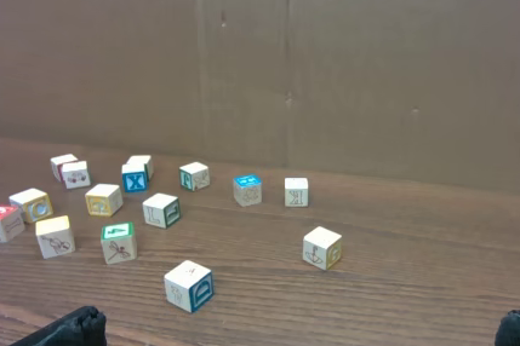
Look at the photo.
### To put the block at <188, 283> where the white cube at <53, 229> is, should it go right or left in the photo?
left

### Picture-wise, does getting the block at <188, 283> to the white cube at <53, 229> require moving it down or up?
up

